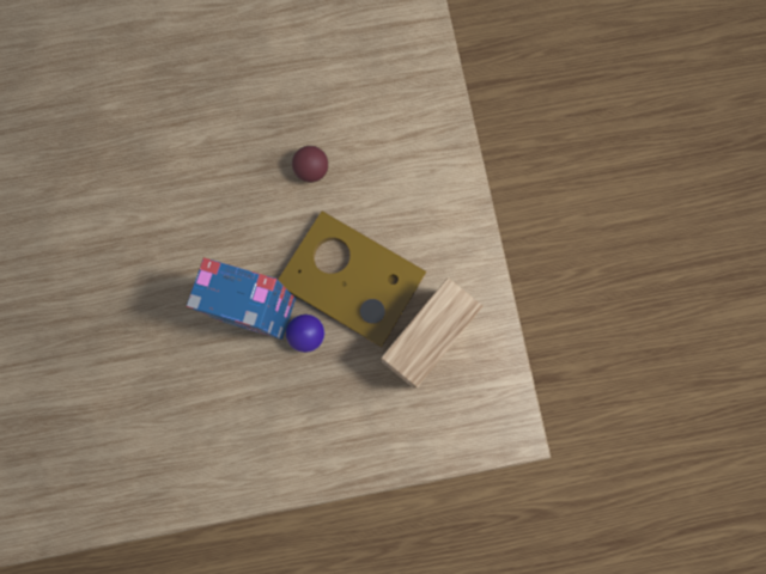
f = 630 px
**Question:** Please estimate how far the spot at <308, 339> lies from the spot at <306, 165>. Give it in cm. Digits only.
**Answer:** 19.6

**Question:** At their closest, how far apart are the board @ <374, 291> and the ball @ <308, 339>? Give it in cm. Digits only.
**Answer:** 1.0

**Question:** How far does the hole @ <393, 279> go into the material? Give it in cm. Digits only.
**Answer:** 1.1

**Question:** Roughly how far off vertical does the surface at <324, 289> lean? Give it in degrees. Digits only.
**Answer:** 90

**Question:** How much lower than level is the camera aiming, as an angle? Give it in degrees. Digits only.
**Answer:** 80

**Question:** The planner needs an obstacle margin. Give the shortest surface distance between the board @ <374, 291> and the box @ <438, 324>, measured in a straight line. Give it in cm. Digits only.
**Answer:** 1.0

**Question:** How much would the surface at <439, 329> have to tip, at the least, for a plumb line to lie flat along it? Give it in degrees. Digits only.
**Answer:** 90

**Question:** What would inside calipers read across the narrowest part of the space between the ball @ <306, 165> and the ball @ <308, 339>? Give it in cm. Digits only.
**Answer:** 15.4

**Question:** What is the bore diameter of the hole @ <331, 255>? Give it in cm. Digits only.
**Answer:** 4.2

